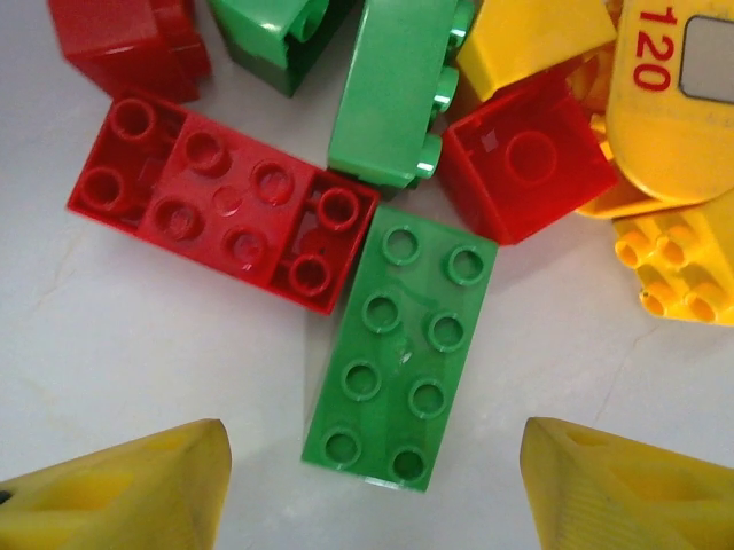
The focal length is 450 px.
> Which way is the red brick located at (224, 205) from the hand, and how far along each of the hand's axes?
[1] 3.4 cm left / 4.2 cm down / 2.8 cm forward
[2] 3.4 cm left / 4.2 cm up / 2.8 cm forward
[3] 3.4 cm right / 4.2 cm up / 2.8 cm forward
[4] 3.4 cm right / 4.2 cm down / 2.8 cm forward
[2]
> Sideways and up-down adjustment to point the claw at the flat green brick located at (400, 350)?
0.6 cm right / 1.1 cm up
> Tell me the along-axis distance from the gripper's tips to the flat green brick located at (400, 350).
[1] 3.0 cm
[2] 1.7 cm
[2]
